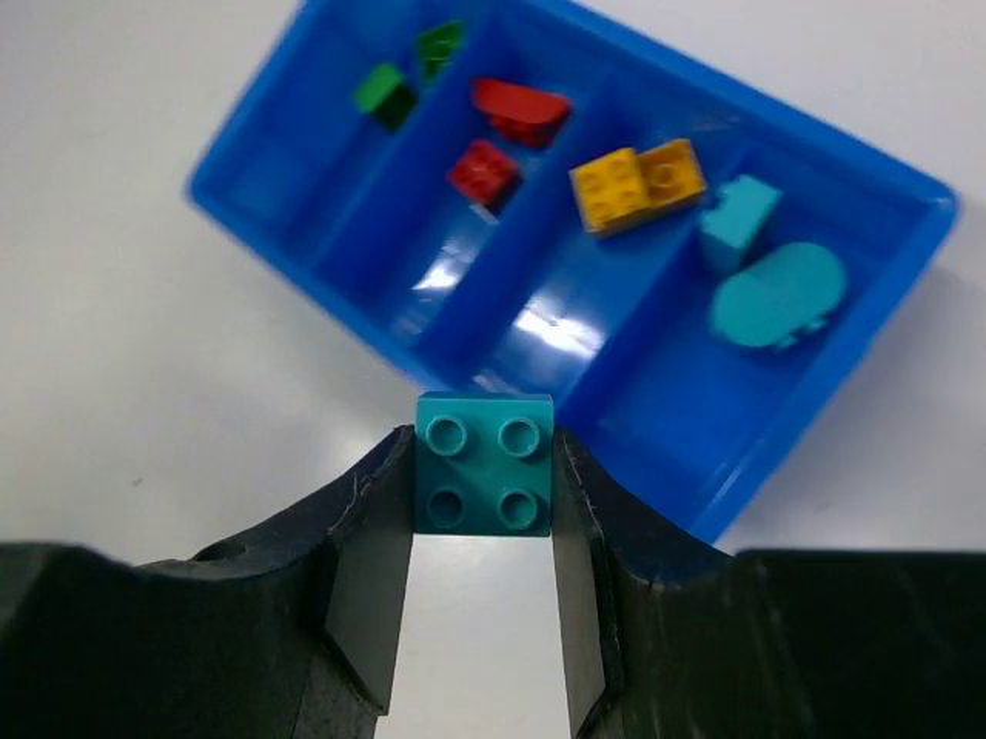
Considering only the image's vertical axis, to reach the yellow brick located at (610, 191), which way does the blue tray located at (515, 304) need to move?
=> Up
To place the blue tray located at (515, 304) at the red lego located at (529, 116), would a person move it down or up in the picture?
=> Up
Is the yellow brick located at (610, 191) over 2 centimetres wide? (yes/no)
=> Yes
